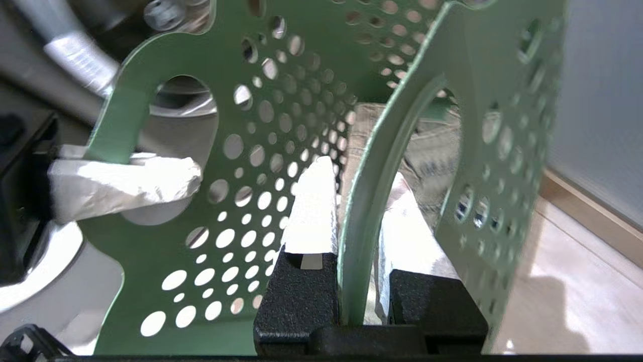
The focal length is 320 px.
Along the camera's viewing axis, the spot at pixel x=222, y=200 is 0.230 m out.
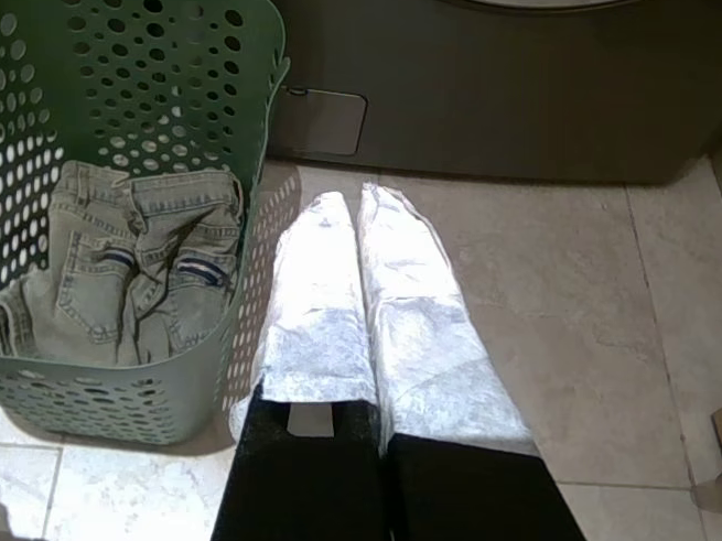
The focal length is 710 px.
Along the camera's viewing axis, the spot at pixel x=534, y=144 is 0.869 m out.
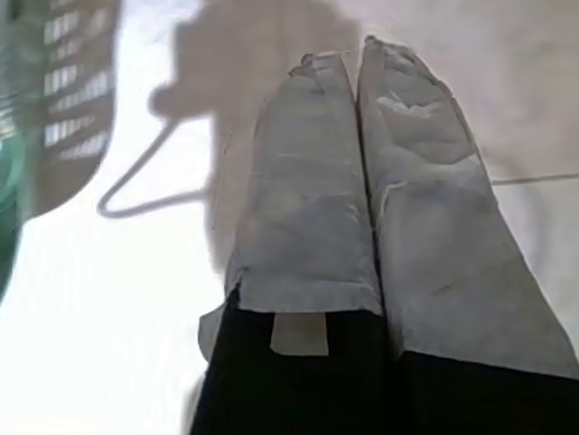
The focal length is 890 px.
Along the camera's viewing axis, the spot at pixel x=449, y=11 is 0.677 m out.
